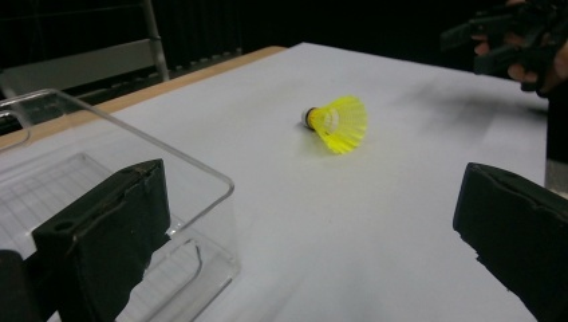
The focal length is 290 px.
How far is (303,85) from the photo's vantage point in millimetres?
500

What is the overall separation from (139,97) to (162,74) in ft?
5.79

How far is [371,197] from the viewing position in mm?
276

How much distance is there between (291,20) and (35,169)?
4.825 feet

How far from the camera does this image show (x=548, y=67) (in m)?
0.36

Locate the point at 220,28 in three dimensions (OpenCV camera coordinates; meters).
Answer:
(-0.492, -1.020, 2.234)

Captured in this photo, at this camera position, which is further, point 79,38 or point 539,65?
point 79,38

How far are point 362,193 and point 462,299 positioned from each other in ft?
0.38

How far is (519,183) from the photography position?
0.241 ft

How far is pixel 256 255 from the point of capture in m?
0.22

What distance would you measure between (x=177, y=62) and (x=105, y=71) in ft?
2.06

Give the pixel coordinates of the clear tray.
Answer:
(101, 161)

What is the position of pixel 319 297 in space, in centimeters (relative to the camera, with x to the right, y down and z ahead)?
(2.4, 9.2, 19.6)

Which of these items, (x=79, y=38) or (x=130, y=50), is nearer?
(x=79, y=38)

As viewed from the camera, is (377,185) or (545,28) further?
(545,28)

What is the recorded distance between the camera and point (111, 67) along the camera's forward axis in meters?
1.72

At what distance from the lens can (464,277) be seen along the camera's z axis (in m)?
0.21

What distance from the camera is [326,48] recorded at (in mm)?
683
